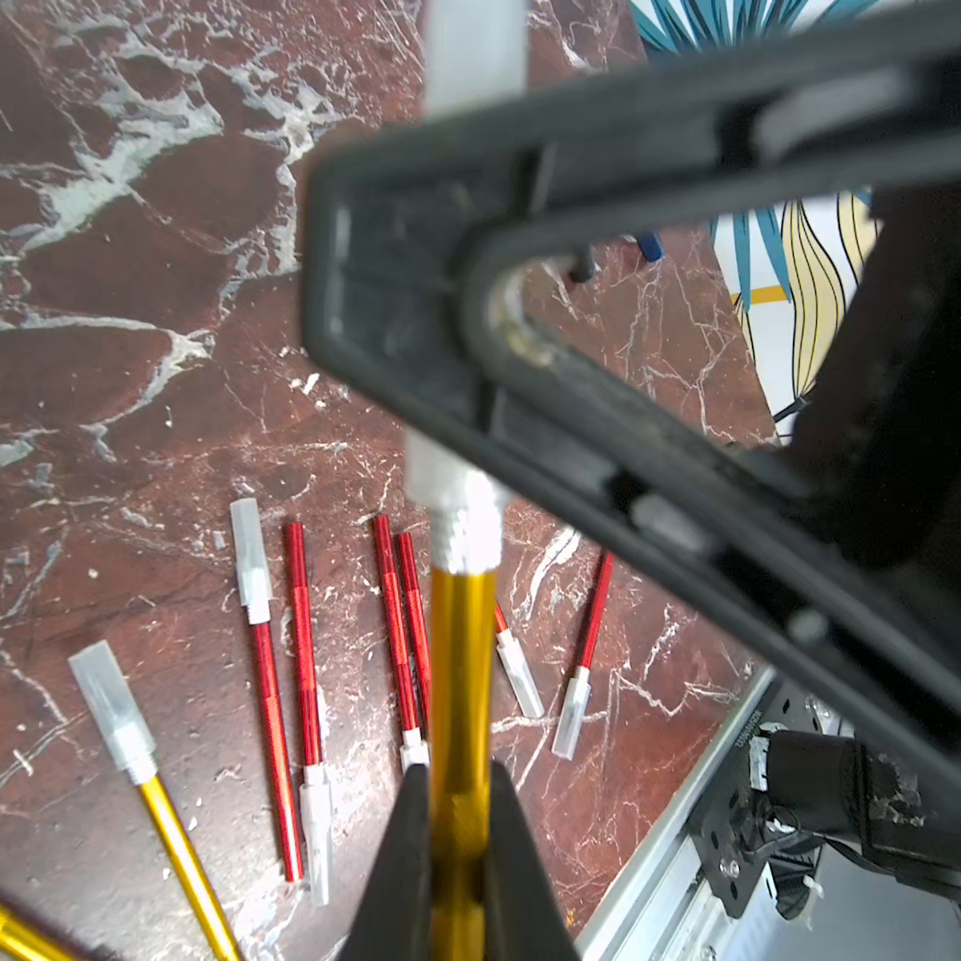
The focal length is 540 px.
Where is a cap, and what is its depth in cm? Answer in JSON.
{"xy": [96, 669], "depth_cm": 18.4}
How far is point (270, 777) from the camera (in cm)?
21.7
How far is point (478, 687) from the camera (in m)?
0.062
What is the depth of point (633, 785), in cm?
34.1
